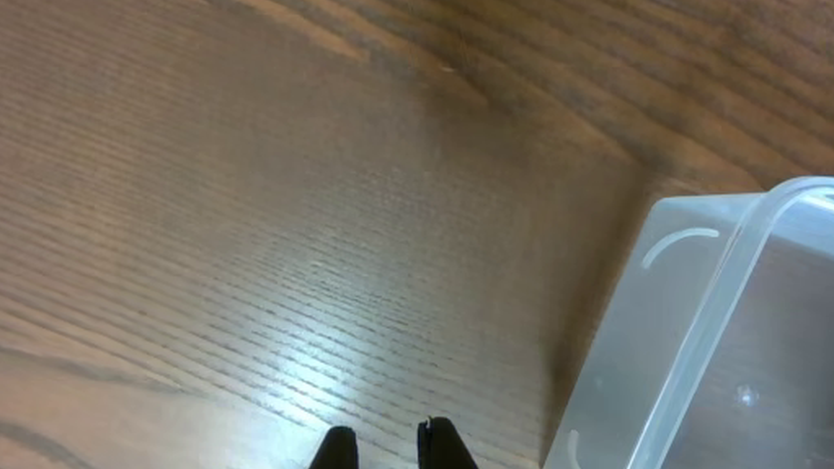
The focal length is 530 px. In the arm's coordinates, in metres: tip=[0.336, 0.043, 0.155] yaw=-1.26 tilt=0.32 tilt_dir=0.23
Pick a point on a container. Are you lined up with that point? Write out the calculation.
Container: at (743, 438)
Going straight down, the gripper lands at: (401, 280)
Gap right in the picture: about 0.179 m
Gap up in the picture: about -0.084 m
Picture right, in the arm's axes = (cos(yaw), sin(yaw)) = (cos(-1.26), sin(-1.26)) = (0.306, -0.952)
Picture up, in the arm's axes = (-sin(yaw), cos(yaw)) = (0.952, 0.306)
Move = gap right * picture right + gap up * picture up = 0.179 * (0.306, -0.952) + (-0.084) * (0.952, 0.306) = (-0.025, -0.196) m
Goal = tip + move = (0.336, 0.043) + (-0.025, -0.196) = (0.311, -0.153) m
Distance to move = sqrt((-0.025)^2 + (-0.196)^2) = 0.198 m
Lined up (within 0.02 m)? 0.198 >= 0.02, so no
